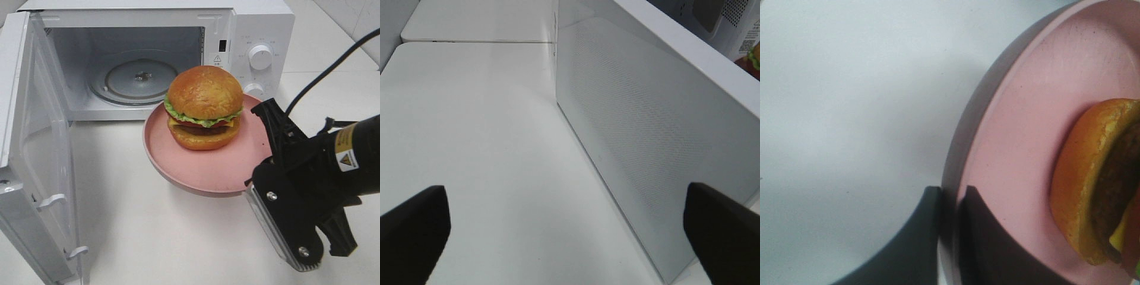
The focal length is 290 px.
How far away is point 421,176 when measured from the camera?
0.431m

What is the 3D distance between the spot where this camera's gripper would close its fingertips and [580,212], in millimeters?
293

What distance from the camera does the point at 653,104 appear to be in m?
0.276

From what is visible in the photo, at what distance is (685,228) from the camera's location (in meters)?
0.123

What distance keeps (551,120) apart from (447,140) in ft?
0.574

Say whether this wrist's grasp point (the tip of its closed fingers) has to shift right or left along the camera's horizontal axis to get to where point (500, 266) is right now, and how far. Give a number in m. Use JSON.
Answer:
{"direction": "left", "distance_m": 0.081}

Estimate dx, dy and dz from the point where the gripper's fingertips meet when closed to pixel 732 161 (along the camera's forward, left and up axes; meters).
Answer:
(0.090, -0.116, 0.009)

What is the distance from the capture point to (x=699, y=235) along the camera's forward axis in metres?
0.110

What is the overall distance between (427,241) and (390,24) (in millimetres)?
698

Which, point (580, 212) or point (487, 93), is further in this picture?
point (487, 93)

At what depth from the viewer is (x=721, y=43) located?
1.743ft

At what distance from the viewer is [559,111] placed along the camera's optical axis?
540mm

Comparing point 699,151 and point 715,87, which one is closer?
point 715,87

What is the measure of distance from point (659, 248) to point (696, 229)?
0.845 ft

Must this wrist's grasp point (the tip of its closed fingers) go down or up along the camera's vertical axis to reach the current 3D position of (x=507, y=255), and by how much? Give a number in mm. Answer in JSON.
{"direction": "down", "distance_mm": 122}

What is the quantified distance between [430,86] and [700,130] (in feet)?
1.676

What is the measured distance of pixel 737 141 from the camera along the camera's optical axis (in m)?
0.203

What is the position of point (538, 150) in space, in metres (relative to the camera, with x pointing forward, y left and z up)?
(0.474, 0.050, -0.034)

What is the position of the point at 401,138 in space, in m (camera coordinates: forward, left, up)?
(0.480, 0.271, -0.014)

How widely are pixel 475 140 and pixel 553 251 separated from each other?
0.223 m

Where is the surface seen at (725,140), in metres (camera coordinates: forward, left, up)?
(0.212, -0.112, -0.007)

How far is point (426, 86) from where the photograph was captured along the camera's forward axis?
57.1 centimetres

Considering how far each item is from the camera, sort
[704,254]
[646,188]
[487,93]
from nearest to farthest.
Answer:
1. [704,254]
2. [646,188]
3. [487,93]

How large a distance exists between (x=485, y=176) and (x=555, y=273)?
172 millimetres

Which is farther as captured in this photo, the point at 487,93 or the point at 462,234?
the point at 487,93

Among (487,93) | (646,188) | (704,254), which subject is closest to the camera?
(704,254)

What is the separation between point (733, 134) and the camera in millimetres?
204
